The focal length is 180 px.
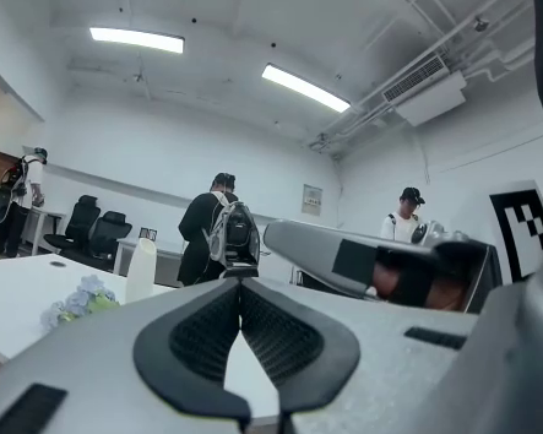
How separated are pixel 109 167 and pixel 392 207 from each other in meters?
4.43

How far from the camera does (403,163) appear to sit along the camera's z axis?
2598 millimetres

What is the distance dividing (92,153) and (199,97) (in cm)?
196.8

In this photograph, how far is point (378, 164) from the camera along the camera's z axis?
3.02 metres

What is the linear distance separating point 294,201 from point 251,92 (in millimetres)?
2004

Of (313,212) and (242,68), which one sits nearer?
(242,68)

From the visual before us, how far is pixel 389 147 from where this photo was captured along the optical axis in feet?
9.32

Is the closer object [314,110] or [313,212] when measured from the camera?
[314,110]

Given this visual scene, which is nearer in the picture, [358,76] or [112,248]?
[112,248]

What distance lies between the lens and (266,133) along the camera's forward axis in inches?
126.43

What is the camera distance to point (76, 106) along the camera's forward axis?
5.795ft

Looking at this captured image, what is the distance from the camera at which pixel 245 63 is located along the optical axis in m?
2.02

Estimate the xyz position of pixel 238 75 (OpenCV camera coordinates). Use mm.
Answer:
(-426, -2071, 2216)

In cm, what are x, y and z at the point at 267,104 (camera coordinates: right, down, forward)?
(-1.5, -188.0, 278.4)

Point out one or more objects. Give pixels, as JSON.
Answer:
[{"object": "flowers", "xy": [79, 303]}]

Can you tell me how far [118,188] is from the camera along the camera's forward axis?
7.293 feet

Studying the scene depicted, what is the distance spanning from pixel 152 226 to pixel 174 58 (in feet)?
8.34

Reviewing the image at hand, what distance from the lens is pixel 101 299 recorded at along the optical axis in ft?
0.82
